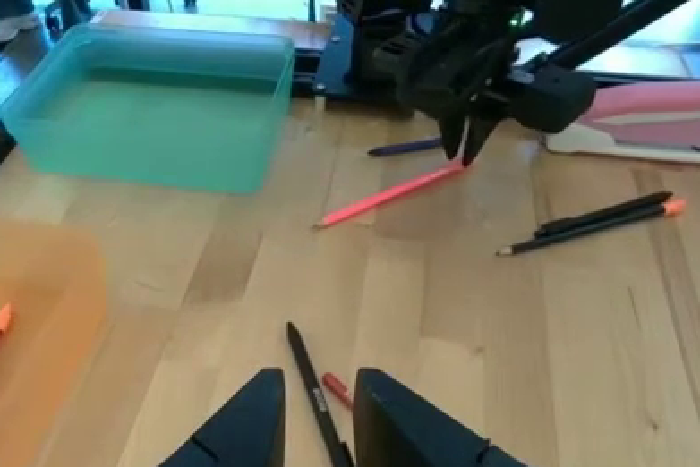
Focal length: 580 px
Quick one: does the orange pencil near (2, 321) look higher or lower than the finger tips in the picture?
Higher
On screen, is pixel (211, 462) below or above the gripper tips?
Below
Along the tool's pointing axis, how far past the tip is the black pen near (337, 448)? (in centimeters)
22.7 centimeters
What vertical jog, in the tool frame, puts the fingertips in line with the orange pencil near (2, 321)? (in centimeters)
11.6 centimeters down
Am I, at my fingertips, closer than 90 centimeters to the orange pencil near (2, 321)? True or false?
True
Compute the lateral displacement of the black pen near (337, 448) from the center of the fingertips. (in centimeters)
3.4 centimeters to the right
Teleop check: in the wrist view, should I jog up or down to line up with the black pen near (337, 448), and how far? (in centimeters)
16.6 centimeters down
